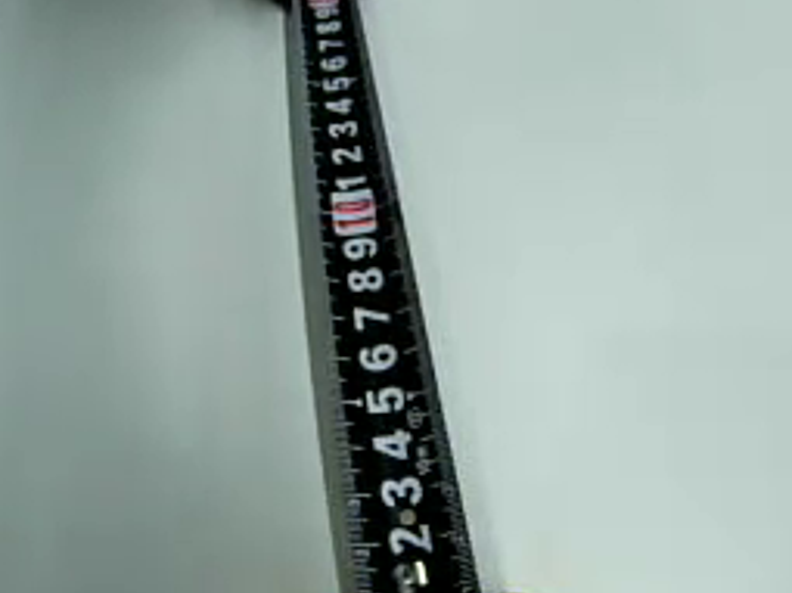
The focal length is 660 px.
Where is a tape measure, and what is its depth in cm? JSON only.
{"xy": [392, 473], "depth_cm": 13.0}
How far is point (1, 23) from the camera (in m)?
0.239
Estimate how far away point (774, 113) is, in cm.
18.9
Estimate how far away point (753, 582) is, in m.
0.121
